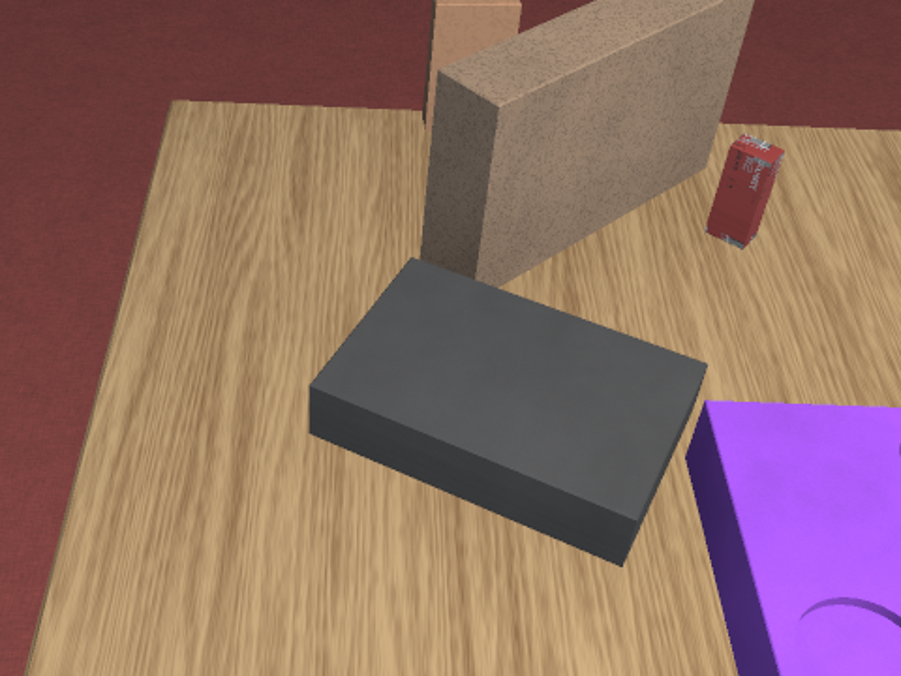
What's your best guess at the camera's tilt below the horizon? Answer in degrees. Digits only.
43
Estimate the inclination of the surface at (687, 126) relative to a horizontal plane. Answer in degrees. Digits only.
90
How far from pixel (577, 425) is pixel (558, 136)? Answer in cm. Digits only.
13
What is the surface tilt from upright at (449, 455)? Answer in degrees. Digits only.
1
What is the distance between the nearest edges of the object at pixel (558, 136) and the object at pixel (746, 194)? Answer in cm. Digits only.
3
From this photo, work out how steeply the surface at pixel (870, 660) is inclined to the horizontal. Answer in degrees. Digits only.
0
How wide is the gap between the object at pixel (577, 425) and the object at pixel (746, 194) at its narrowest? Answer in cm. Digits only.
12
